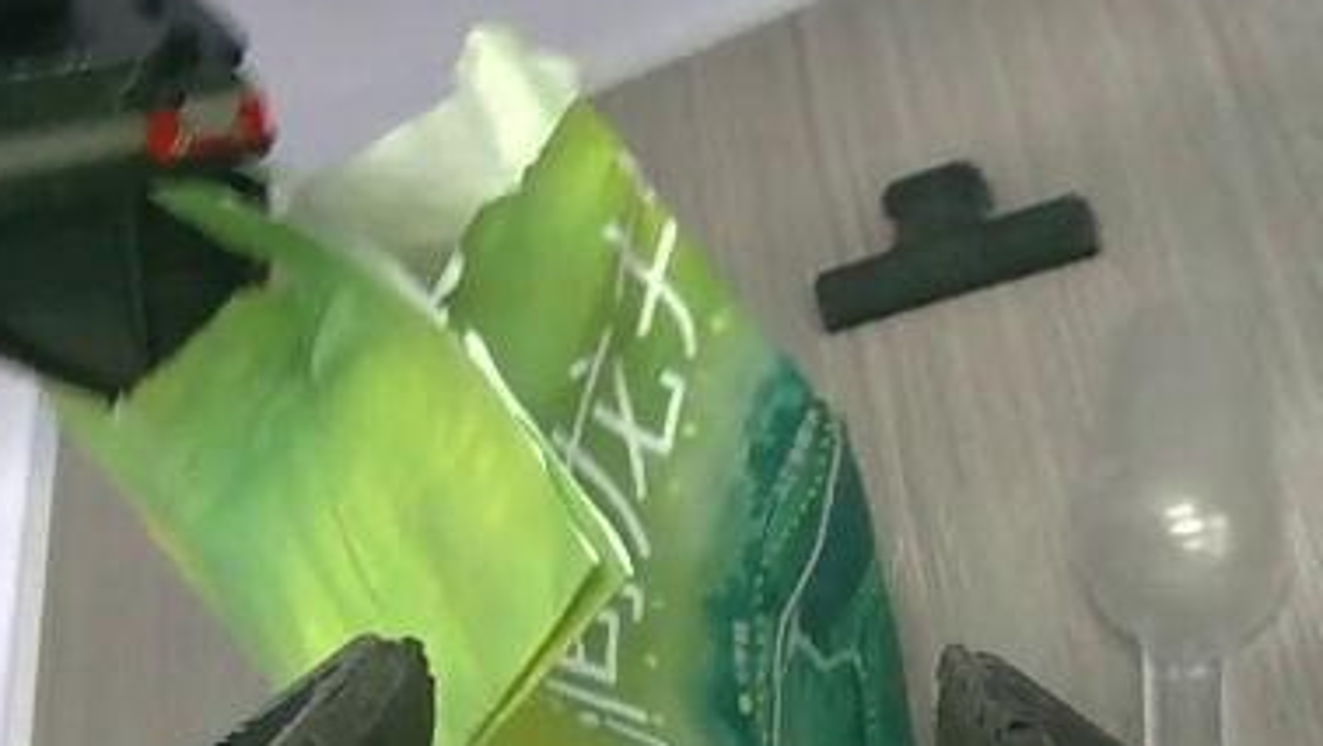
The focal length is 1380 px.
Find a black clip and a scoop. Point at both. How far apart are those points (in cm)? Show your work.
Black clip: pixel (953, 250), depth ~ 48.3 cm
Scoop: pixel (1184, 541), depth ~ 42.4 cm
Difference in the image plane ~ 11.8 cm
Depth difference = 48.3 - 42.4 = 5.9 cm
Straight-line distance = sqrt(difference in the image plane**2 + depth difference**2) = sqrt(11.8**2 + 5.9**2) = 13.2 cm
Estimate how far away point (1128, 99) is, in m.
0.482
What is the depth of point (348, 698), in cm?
12.1
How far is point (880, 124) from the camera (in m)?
0.525
